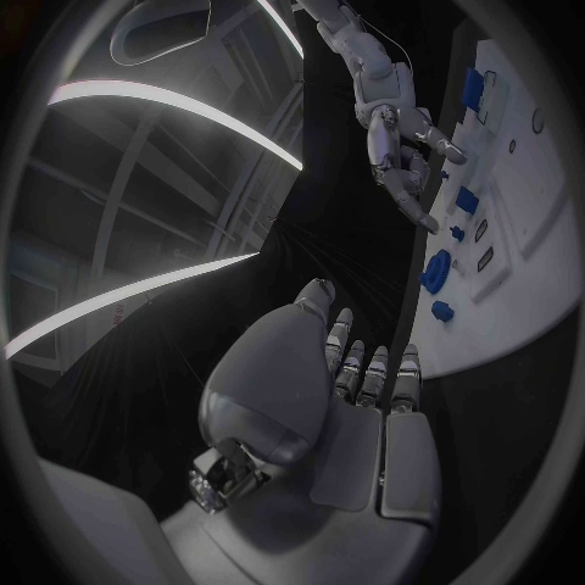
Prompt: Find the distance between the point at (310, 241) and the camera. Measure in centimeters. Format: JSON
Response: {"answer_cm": 132.9}

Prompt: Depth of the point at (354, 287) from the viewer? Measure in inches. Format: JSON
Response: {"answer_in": 40.9}

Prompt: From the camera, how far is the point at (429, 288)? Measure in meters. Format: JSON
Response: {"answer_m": 0.184}

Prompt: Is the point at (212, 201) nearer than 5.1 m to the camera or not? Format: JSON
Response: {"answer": true}

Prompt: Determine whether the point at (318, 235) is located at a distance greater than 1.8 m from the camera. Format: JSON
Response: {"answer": false}

